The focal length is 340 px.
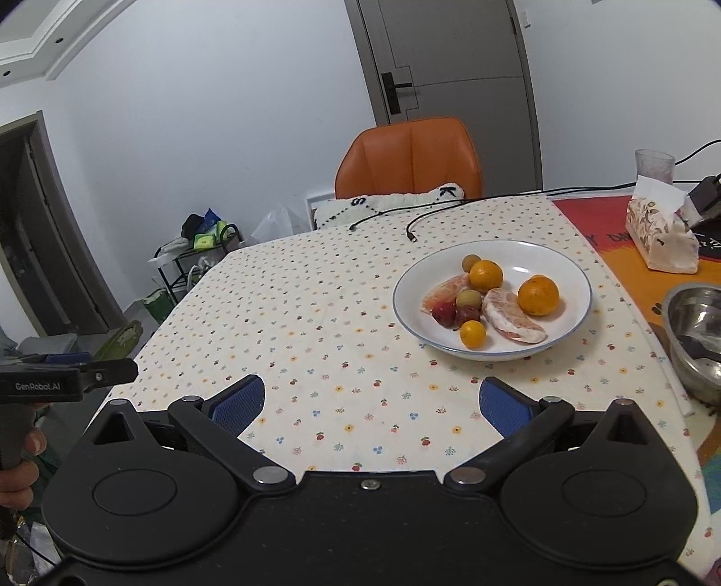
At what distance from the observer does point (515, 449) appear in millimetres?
64

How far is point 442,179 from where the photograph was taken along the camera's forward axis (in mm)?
932

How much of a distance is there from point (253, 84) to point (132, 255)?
164.2 cm

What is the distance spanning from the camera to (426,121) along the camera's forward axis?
93.5 centimetres

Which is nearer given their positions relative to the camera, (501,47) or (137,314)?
(501,47)

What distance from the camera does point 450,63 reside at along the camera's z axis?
139.2 centimetres

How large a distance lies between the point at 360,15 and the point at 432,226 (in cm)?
150.6

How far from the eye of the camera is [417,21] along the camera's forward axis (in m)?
1.274

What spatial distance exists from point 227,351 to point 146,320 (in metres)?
2.444

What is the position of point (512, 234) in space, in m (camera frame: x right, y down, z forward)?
(0.220, -0.099, 0.486)

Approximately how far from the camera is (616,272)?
34.9cm

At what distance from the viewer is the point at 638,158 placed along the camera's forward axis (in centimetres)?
38.2

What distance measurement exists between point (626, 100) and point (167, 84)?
7.592 feet

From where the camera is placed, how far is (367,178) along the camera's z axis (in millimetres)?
1024

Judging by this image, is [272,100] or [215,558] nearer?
[215,558]

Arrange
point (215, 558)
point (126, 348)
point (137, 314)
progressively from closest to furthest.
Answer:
point (215, 558)
point (126, 348)
point (137, 314)

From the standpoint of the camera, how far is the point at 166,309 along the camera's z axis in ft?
6.564

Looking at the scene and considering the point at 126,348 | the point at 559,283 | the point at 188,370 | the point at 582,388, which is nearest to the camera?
the point at 582,388

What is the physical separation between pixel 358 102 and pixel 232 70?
0.769 meters

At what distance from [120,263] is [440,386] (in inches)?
115.03

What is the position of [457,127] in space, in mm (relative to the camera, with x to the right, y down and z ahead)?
(247, -490, 857)

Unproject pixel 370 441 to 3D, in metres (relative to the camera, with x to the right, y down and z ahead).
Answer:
(-0.001, 0.114, 0.251)

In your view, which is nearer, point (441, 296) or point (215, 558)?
point (215, 558)
